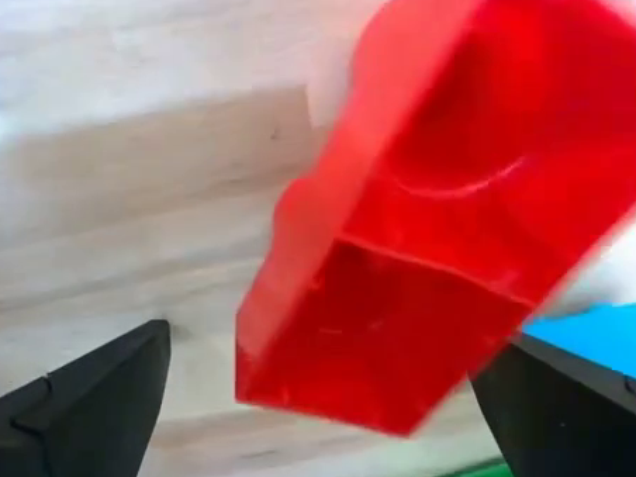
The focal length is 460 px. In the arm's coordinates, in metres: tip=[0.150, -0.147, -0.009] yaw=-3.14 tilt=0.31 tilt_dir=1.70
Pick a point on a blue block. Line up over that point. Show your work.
Blue block: at (612, 344)
Going straight down, the gripper lands at: (319, 325)
Error right in the picture ≈ 0.061 m
Error up in the picture ≈ 0.008 m (measured in the arm's xy plane; from this camera angle, the point appears below the landing spot)
Picture right, in the arm's axes = (cos(yaw), sin(yaw)) = (cos(-3.14), sin(-3.14)) = (-1.000, -0.002)
Picture up, in the arm's axes = (-sin(yaw), cos(yaw)) = (0.002, -1.000)
Move = error right × picture right + error up × picture up = 0.061 × (-1.000, -0.002) + 0.008 × (0.002, -1.000) = (-0.061, -0.008) m
Target = tip + move = (0.150, -0.147) + (-0.061, -0.008) = (0.089, -0.155) m
Length of the move = √((-0.061)² + (-0.008)²) = 0.062 m
Lined up before moving (within 0.02 m)? 0.062 ≥ 0.02, so no
